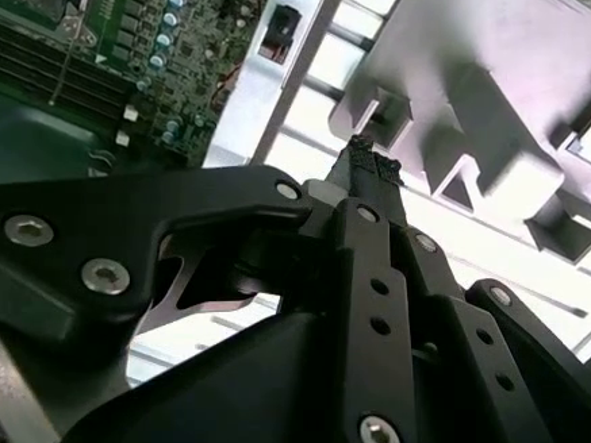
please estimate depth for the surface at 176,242 around 9.3 cm
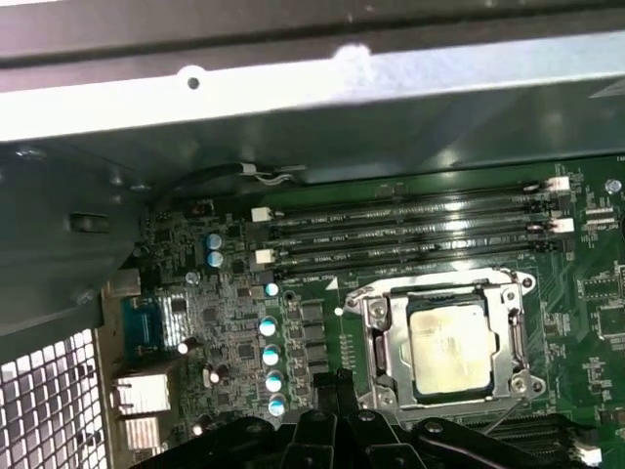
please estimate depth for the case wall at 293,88 around 5.5 cm
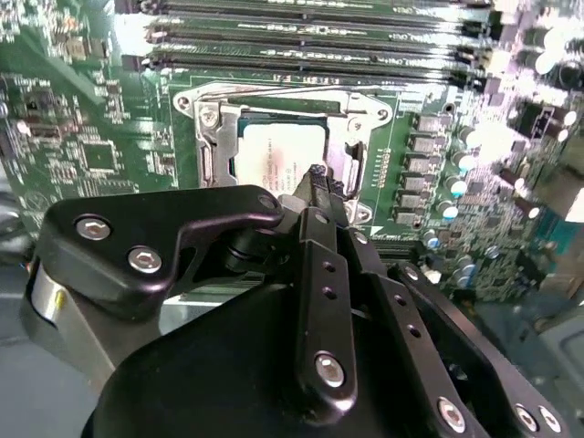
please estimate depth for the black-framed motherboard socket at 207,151 around 17.6 cm
